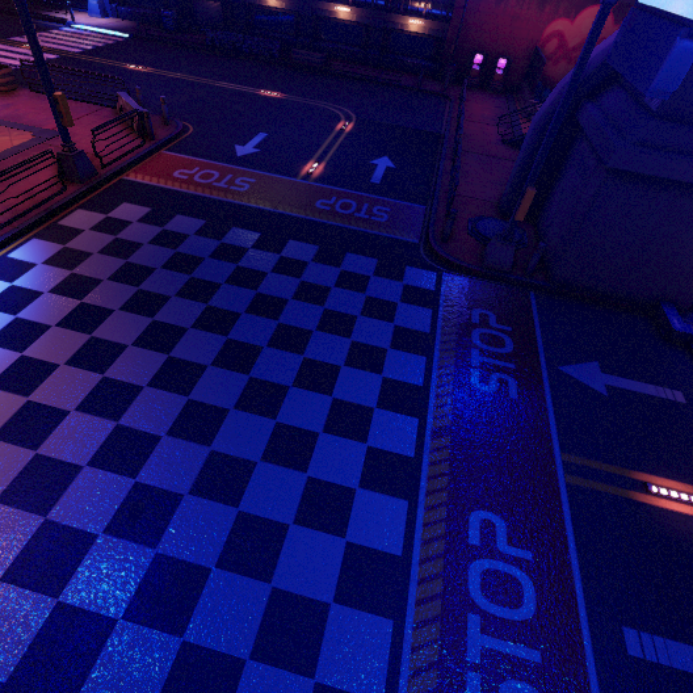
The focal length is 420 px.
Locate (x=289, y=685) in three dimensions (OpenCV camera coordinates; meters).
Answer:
(-0.73, 4.35, 5.41)

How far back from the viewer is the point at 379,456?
7.91 metres

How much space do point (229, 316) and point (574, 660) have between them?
353 inches

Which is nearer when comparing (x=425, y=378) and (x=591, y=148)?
(x=425, y=378)

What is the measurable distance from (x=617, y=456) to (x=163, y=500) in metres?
8.65

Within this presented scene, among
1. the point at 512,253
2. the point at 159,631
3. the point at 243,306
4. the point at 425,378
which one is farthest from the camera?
the point at 512,253

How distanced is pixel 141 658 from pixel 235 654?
3.91 feet

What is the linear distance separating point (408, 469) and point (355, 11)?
3187 cm

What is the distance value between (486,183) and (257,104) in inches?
497

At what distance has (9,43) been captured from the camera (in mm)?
24207

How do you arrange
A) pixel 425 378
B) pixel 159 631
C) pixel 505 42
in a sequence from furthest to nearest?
pixel 505 42 > pixel 425 378 > pixel 159 631

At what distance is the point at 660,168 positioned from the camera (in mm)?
9583

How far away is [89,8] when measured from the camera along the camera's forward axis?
1204 inches

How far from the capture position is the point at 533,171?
1086cm

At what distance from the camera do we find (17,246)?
36.4ft

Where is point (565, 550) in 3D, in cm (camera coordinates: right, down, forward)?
(365, 341, 706)

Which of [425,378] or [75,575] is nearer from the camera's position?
[75,575]

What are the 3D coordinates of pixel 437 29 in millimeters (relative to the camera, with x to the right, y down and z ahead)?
(6055, -21034, 27765)

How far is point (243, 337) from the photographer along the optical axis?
968 cm

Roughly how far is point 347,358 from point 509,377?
150 inches

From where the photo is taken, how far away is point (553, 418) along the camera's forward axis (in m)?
9.05

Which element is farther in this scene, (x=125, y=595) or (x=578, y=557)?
(x=578, y=557)

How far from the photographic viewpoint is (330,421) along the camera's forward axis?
328 inches
